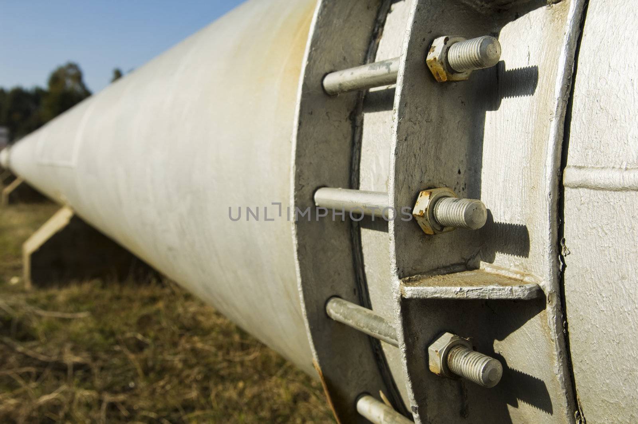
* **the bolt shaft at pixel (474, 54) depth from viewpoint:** 0.464 metres.
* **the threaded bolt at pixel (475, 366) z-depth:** 0.476 metres.
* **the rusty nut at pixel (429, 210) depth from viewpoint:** 0.474 metres.
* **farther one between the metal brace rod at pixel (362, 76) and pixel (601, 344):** The metal brace rod at pixel (362, 76).
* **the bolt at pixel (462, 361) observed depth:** 0.480 metres.
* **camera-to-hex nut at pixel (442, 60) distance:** 0.478 metres.
